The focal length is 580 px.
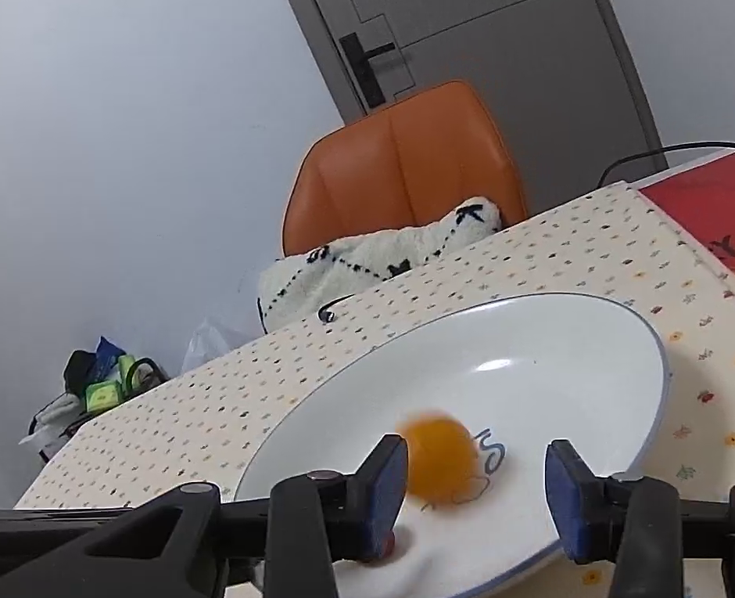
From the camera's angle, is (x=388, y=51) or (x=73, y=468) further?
(x=388, y=51)

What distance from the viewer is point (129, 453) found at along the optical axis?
0.520 meters

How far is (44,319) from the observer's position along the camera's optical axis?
6.811 feet

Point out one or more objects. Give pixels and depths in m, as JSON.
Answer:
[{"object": "blurred orange", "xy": [442, 464], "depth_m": 0.233}]

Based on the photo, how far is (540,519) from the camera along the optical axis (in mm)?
208

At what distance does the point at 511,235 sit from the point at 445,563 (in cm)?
38.5

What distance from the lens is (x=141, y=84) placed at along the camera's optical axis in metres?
1.744

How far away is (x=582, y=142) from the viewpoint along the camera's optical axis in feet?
5.524

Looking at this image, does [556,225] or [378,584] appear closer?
[378,584]

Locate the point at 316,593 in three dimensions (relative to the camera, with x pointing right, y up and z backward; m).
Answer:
(-0.007, -0.035, -0.063)

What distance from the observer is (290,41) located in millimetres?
1670

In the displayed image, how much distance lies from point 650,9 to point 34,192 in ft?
6.888

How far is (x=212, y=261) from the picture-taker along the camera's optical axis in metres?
1.933

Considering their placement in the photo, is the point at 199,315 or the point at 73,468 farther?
the point at 199,315

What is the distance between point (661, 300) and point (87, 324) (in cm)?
216.2

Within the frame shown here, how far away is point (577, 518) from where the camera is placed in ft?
0.293

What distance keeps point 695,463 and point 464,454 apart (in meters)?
0.095

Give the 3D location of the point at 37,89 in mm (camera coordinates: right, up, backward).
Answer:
(-1225, 736, -1768)
